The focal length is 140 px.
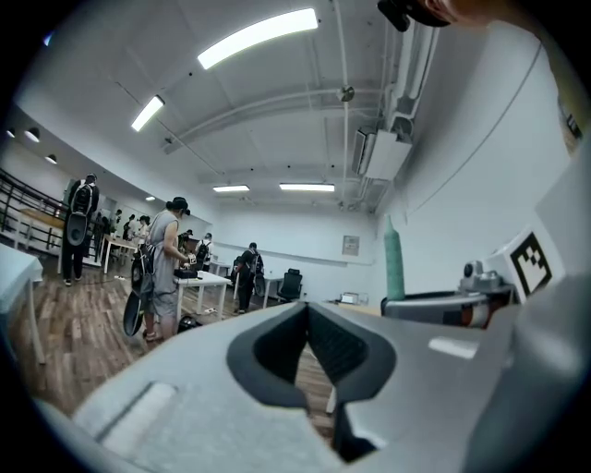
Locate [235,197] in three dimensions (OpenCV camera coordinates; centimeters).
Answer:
(-232.6, -130.0, 456.1)

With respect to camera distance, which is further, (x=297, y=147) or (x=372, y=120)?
(x=297, y=147)

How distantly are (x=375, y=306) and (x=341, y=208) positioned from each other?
2.684m

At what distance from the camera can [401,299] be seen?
0.398 feet

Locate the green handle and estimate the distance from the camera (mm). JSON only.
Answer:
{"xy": [394, 262], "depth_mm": 138}

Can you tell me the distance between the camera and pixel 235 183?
3.737 meters

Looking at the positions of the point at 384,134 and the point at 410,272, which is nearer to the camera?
the point at 384,134

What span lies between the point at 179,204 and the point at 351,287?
389.3 cm

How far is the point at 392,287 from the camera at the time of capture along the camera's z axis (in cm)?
13.3

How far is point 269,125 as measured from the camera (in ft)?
6.826

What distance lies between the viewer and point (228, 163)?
3.209 m

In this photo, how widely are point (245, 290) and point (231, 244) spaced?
8.060 ft

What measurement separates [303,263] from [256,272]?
1473 millimetres

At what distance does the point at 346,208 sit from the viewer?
3918mm

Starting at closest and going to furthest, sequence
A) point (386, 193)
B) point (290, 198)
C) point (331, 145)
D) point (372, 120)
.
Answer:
point (372, 120) → point (331, 145) → point (386, 193) → point (290, 198)

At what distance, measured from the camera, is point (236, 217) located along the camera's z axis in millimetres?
4744

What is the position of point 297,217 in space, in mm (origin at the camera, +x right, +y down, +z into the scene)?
(-124, -503, 4214)

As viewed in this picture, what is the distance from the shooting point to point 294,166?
3064 mm
